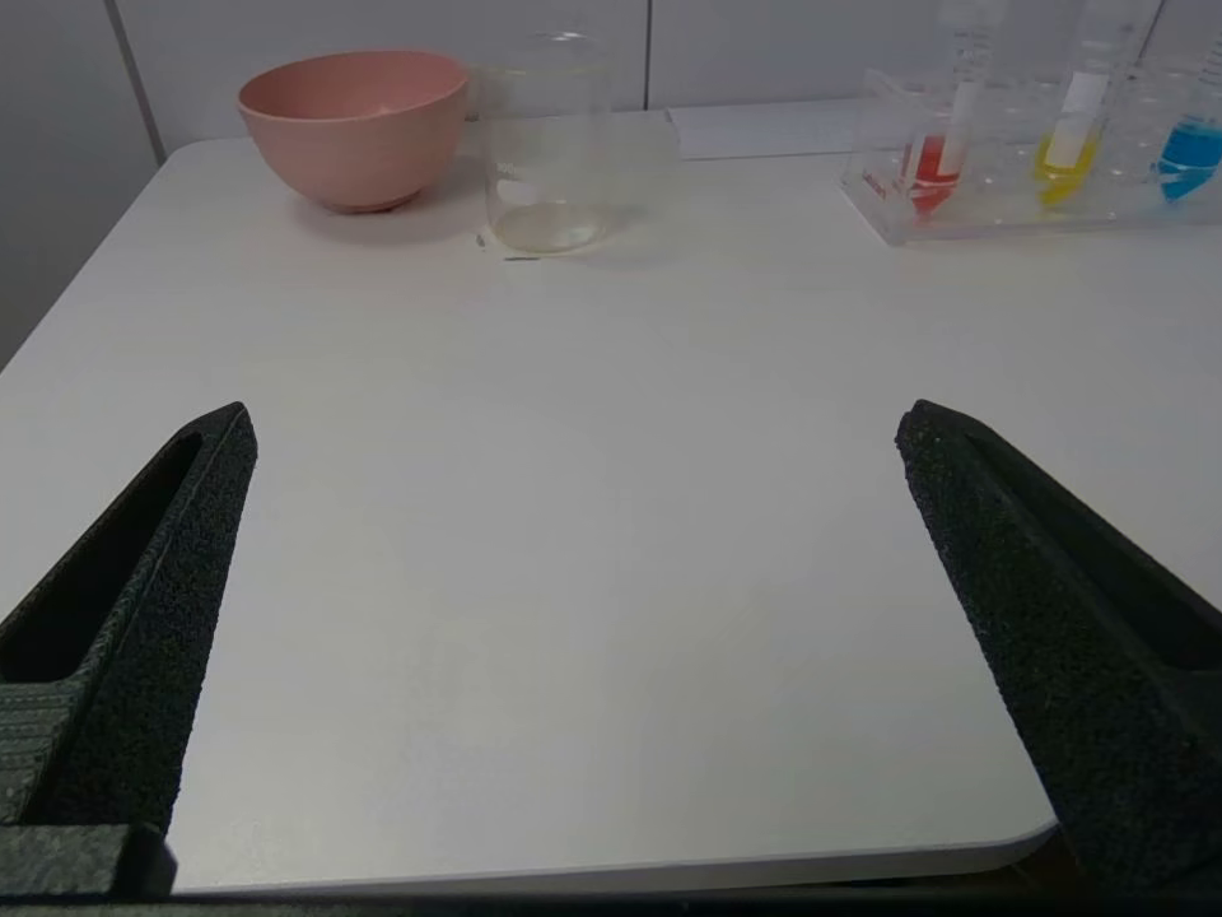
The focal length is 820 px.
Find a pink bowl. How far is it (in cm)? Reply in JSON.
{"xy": [348, 150], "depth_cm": 48.4}
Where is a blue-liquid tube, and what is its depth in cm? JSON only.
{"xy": [1202, 135], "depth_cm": 45.0}
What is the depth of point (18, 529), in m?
0.338
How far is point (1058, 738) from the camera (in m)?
0.084
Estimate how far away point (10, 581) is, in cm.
31.7
